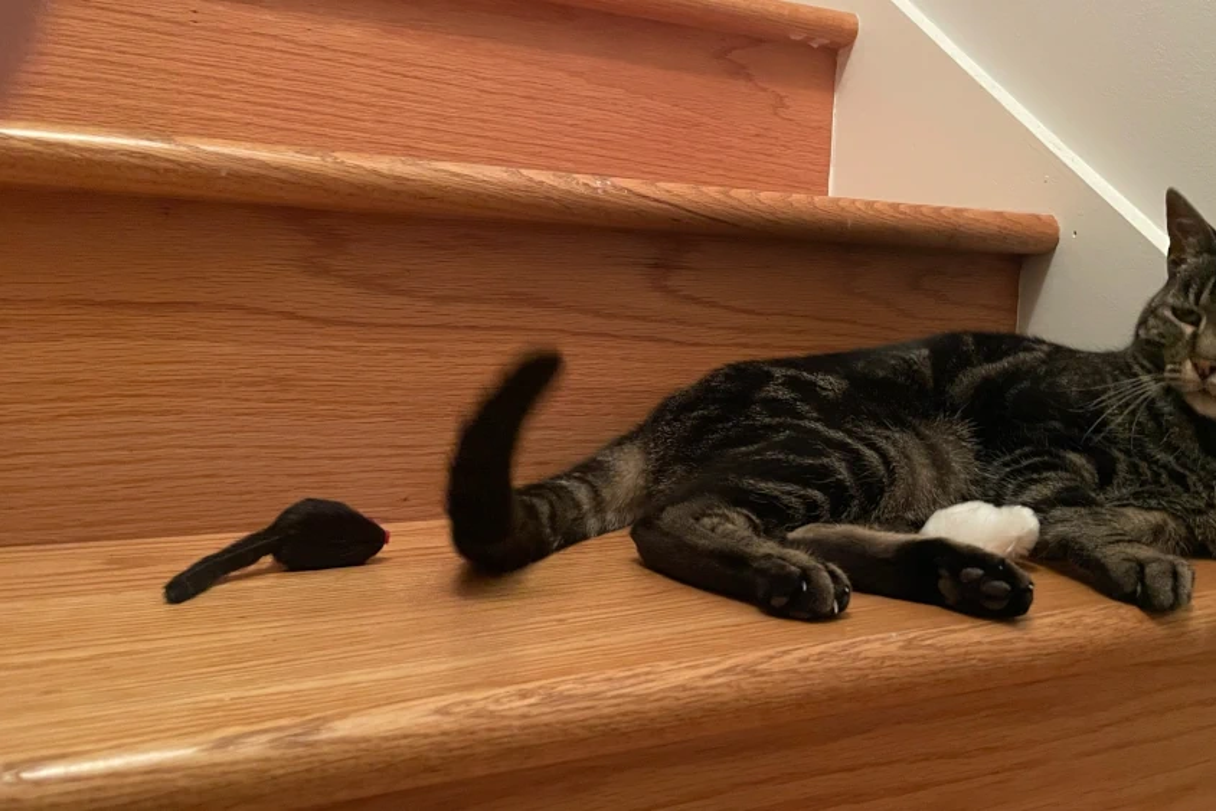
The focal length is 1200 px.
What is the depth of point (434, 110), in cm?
71.6
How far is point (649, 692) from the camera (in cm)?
37.6
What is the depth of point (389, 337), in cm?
55.4
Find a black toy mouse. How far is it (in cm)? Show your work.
Location: (290, 545)
Edge pixels: (166, 585), (379, 525)
Size in pixels = sqrt((379 - 166)^2 + (585 - 525)^2) = 221 px
Actual size ≈ 9.2 cm
Depth = focal length * actual size / size in pixels = 1200 * 9.2 / 221 = 50.0 cm
